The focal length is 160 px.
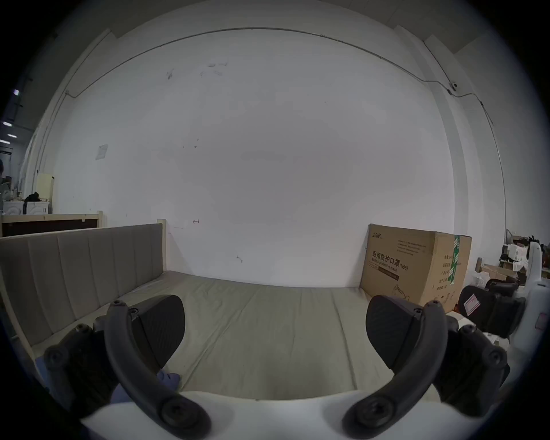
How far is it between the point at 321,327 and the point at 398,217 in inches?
42.05

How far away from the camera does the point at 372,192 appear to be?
1081 mm

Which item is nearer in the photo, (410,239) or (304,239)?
(410,239)

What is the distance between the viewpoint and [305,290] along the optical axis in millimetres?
1025

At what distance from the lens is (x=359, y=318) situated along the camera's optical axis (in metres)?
0.672

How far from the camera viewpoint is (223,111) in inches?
39.91

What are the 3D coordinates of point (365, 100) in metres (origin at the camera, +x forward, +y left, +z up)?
(1.025, -0.789, 1.057)

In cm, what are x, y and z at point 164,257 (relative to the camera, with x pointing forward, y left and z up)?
(101.4, 82.6, -27.0)

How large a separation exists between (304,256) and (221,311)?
0.640 metres

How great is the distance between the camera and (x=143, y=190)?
1.010 metres

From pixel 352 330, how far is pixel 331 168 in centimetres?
99.5

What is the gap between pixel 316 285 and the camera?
1.093 m

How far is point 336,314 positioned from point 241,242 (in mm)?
727

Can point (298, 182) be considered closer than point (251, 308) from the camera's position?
No

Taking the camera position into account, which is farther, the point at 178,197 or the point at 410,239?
the point at 178,197

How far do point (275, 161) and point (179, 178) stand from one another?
27.58 inches

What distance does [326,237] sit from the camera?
3.562 ft

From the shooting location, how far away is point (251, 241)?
1.065 m

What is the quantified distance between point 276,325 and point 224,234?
0.667m

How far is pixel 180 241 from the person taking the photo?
104.3 cm

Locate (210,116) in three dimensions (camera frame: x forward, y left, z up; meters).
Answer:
(1.012, 0.495, 0.791)
